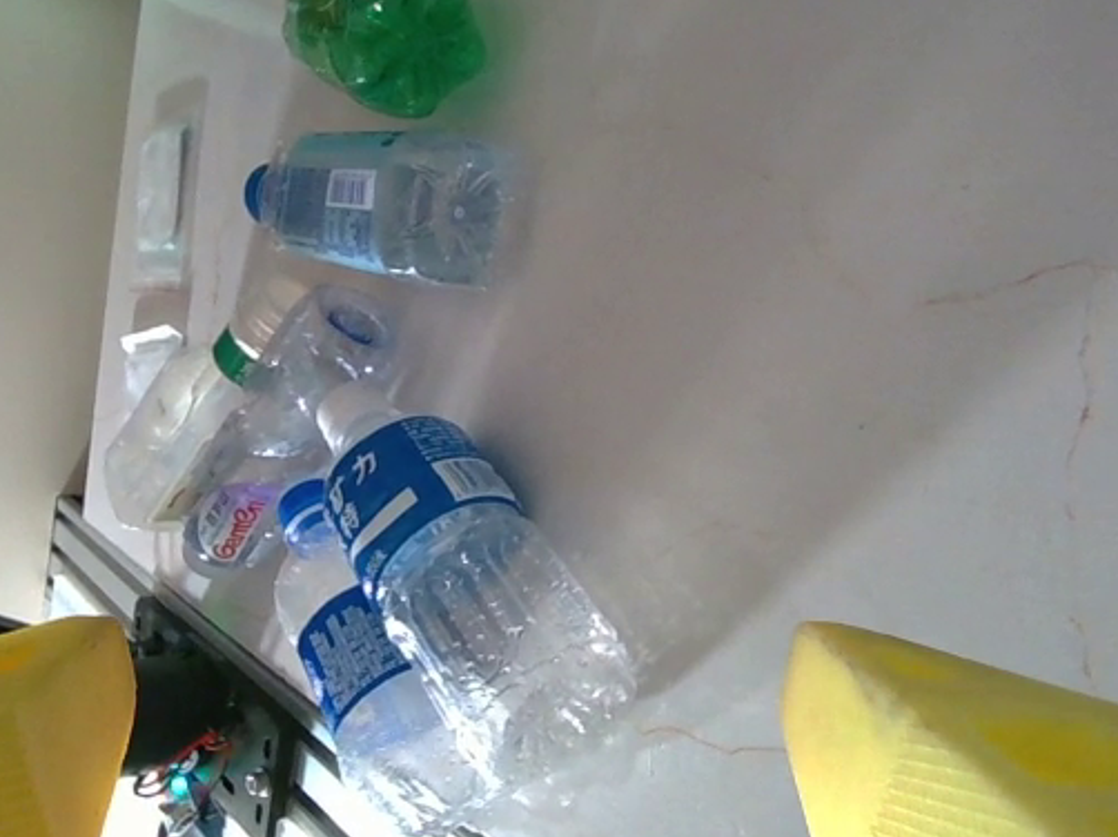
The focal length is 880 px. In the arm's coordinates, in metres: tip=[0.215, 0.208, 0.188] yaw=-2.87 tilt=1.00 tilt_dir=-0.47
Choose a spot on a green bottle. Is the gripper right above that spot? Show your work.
Green bottle: at (377, 21)
Spot straight below the gripper: (1013, 560)
Error right in the picture ≈ -0.177 m
Error up in the picture ≈ 0.188 m
Picture right, in the arm's axes = (cos(yaw), sin(yaw)) = (cos(-2.87), sin(-2.87)) = (-0.963, -0.268)
Picture up, in the arm's axes = (-sin(yaw), cos(yaw)) = (0.268, -0.963)
Move = error right × picture right + error up × picture up = -0.177 × (-0.963, -0.268) + 0.188 × (0.268, -0.963) = (0.221, -0.134) m
Target = tip + move = (0.215, 0.208) + (0.221, -0.134) = (0.436, 0.074) m
Distance to move = √(0.221² + (-0.134)²) = 0.258 m
Lined up (within 0.02 m)? 0.258 ≥ 0.02, so no
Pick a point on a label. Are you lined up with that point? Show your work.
Label: at (417, 470)
Spot straight below the gripper: (1013, 560)
Error right in the picture ≈ -0.168 m
Error up in the picture ≈ 0.022 m
Picture right, in the arm's axes = (cos(yaw), sin(yaw)) = (cos(-2.87), sin(-2.87)) = (-0.963, -0.268)
Picture up, in the arm's axes = (-sin(yaw), cos(yaw)) = (0.268, -0.963)
Move = error right × picture right + error up × picture up = -0.168 × (-0.963, -0.268) + 0.022 × (0.268, -0.963) = (0.168, 0.024) m
Target = tip + move = (0.215, 0.208) + (0.168, 0.024) = (0.383, 0.232) m
Distance to move = √(0.168² + 0.024²) = 0.170 m
Lined up (within 0.02 m)? 0.170 ≥ 0.02, so no
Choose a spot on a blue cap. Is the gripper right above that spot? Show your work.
Blue cap: at (255, 199)
Spot straight below the gripper: (1013, 560)
Error right in the picture ≈ -0.300 m
Error up in the picture ≈ 0.152 m
Picture right, in the arm's axes = (cos(yaw), sin(yaw)) = (cos(-2.87), sin(-2.87)) = (-0.963, -0.268)
Picture up, in the arm's axes = (-sin(yaw), cos(yaw)) = (0.268, -0.963)
Move = error right × picture right + error up × picture up = -0.300 × (-0.963, -0.268) + 0.152 × (0.268, -0.963) = (0.330, -0.066) m
Target = tip + move = (0.215, 0.208) + (0.330, -0.066) = (0.545, 0.142) m
Distance to move = √(0.330² + (-0.066)²) = 0.337 m
Lined up (within 0.02 m)? 0.337 ≥ 0.02, so no
